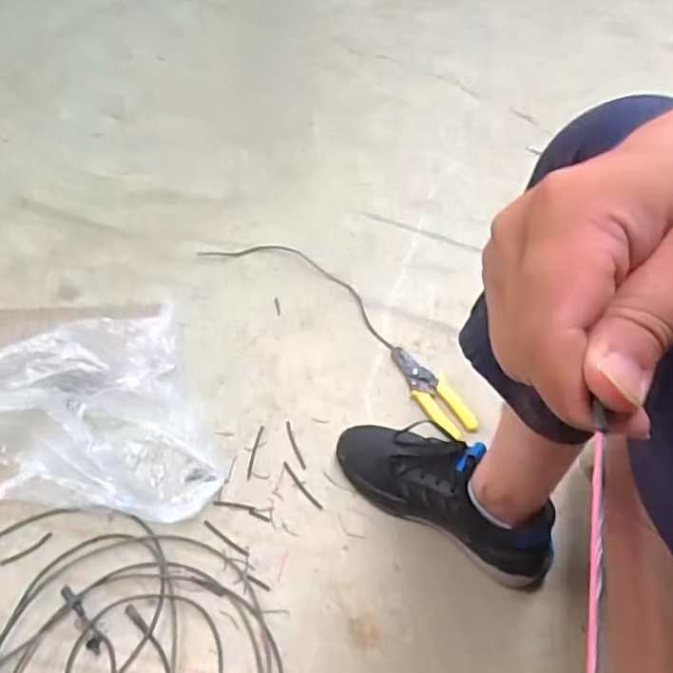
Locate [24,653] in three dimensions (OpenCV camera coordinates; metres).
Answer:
(-0.327, 0.332, 0.590)

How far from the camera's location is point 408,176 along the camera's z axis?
1.168m

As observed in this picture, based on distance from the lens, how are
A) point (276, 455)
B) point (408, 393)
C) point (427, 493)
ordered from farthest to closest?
point (408, 393) > point (276, 455) > point (427, 493)

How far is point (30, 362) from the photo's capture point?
2.124 ft

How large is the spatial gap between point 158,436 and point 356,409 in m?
0.270

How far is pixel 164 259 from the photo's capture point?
37.10 inches

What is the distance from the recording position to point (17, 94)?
44.97 inches

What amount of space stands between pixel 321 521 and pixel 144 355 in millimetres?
315

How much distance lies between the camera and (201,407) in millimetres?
772

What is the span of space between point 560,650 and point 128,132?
1.163m

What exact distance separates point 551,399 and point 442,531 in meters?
0.575

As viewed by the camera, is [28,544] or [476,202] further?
[476,202]

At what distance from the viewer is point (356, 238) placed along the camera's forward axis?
1.012 meters

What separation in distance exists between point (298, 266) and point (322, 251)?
0.191 feet

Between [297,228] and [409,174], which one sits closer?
[297,228]

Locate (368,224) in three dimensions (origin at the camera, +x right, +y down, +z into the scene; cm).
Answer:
(5.8, -20.5, 103.5)

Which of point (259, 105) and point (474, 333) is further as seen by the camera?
point (259, 105)

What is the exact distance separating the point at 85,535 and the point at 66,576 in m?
0.047

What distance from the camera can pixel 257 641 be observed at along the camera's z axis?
0.617 m

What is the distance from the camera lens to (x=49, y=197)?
101.6cm

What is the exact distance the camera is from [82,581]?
636 mm

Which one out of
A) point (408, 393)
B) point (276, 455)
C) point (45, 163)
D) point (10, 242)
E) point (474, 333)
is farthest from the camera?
point (45, 163)

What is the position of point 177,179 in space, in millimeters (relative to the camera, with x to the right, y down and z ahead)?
(-299, -295, 1058)
